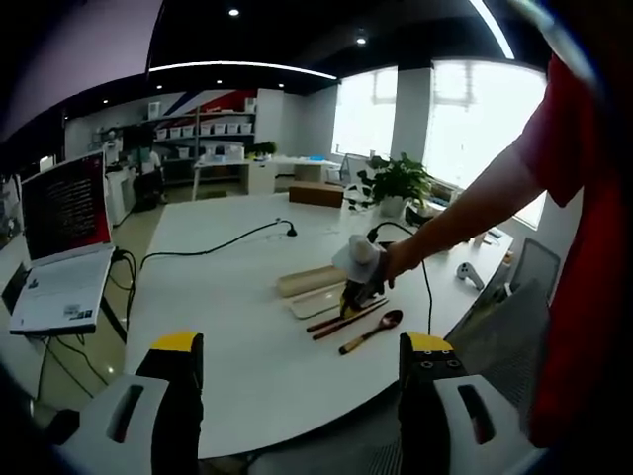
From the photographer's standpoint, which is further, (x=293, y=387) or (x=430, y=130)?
(x=430, y=130)

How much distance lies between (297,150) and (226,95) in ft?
9.377

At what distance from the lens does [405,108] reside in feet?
8.495

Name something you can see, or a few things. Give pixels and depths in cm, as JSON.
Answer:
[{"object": "case", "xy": [317, 301], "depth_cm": 47.8}, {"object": "utensils", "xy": [357, 340], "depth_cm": 37.4}]

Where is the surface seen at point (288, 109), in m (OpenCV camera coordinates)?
(-0.669, -3.964, 5.439)

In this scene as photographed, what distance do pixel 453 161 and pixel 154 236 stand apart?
3.150 meters

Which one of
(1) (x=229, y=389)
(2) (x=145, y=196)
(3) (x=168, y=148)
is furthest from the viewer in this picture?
(3) (x=168, y=148)

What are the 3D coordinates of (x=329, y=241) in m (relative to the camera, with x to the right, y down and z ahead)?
(0.071, 0.006, 0.767)

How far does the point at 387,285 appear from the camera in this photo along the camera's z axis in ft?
1.812

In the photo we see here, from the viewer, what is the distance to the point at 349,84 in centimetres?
381.1

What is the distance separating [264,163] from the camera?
3.026 meters

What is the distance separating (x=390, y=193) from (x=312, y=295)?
0.819 m

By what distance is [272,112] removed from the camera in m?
5.231

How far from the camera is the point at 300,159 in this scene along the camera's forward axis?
3.739m

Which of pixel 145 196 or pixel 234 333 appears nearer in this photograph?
pixel 234 333

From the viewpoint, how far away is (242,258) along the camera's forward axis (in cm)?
60.9

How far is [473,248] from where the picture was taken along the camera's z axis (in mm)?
855

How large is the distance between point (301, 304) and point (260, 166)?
2954mm
